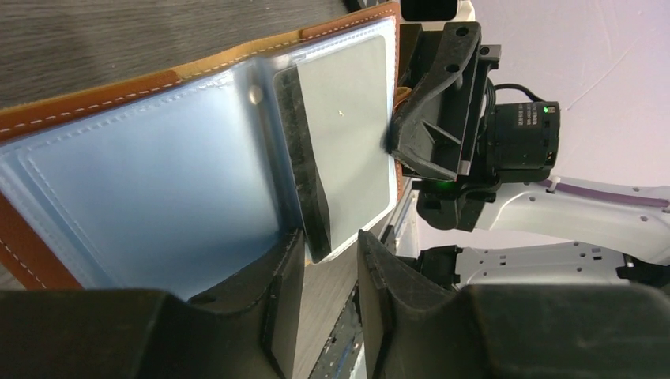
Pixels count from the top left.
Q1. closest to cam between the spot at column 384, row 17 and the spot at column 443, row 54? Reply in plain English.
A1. The spot at column 384, row 17 is closer.

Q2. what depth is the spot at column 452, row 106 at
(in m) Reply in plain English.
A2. That's 0.215m.

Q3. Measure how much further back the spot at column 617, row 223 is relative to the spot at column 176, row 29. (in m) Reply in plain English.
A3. Around 0.107m deeper.

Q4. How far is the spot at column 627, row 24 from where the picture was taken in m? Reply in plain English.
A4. Its depth is about 0.539m.

